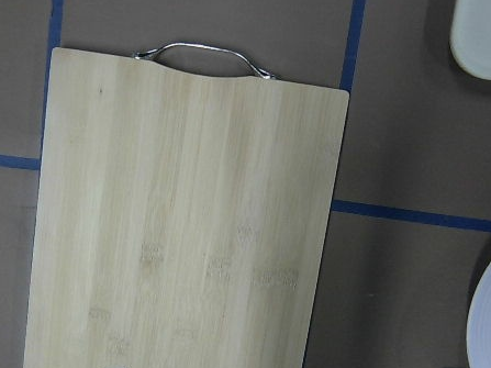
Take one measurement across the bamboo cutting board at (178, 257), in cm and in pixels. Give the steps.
Physical size ~ 24.0 cm
Opposite edges: (35, 236), (316, 278)
Apparent size = sqrt((316 - 35)**2 + (278 - 236)**2) = 284 px
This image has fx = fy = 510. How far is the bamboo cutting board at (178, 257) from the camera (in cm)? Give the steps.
Depth = focal length * physical size / apparent size = 510 * 24.0 / 284 = 43.1 cm
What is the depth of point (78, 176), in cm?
41.9
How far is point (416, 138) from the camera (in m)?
0.415
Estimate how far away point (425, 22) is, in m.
0.402
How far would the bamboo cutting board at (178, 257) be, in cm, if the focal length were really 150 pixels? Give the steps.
Depth = focal length * physical size / apparent size = 150 * 24.0 / 284 = 12.7 cm
